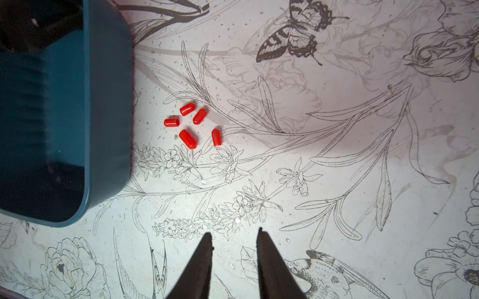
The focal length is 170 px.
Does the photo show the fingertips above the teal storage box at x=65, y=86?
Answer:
no
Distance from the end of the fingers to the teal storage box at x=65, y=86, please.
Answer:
around 30 cm
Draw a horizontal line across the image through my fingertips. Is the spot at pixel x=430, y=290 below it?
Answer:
yes
